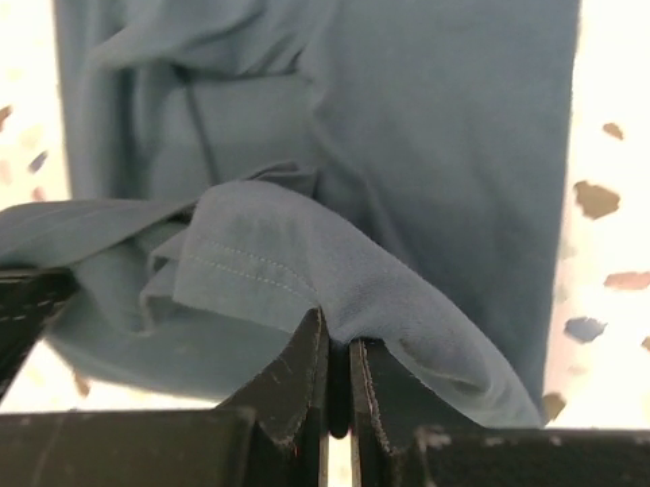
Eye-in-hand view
Operator: The surface at (x=434, y=124) farther than the surface at (x=105, y=451) by? Report lengths in centimeters.
Robot: 20.2 centimeters.
Operator: Find the distance between the surface at (x=467, y=350) and the camera. Report lengths in centimeters.
Robot: 13.8 centimeters.
Operator: What's the distance from my viewpoint to the surface at (x=440, y=130)? Report lengths in centimeters.
Robot: 23.4 centimeters.
Operator: I'm checking: the surface at (x=115, y=246) further than 30 centimeters from the camera? (Y/N)
Robot: N.
Operator: What's the as-the-crow-flies distance from the surface at (x=159, y=42) to the surface at (x=105, y=451)? Report lengths in centimeters.
Robot: 26.2 centimeters.
Operator: Does the surface at (x=159, y=42) or the surface at (x=250, y=194) sit farther from the camera?
Robot: The surface at (x=159, y=42).
Operator: Compute the norm of the vector from the surface at (x=434, y=124) to the surface at (x=115, y=246). Report lengths in centimeters.
Robot: 14.2 centimeters.
